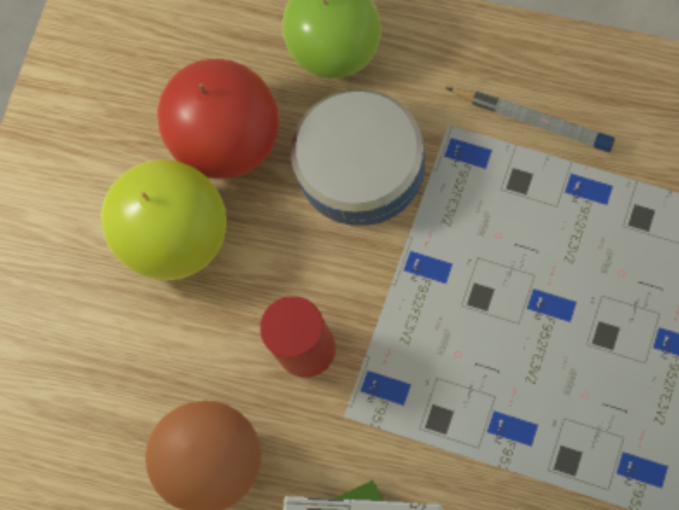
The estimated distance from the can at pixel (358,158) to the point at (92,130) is 19.2 cm.
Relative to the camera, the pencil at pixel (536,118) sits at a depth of 70.5 cm.
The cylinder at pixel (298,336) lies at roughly 62.9 cm from the camera.
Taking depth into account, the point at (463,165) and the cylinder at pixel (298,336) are 17.3 cm apart.
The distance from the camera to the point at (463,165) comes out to 71.1 cm.
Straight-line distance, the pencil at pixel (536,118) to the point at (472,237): 9.2 cm.
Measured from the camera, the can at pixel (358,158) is 68.4 cm away.
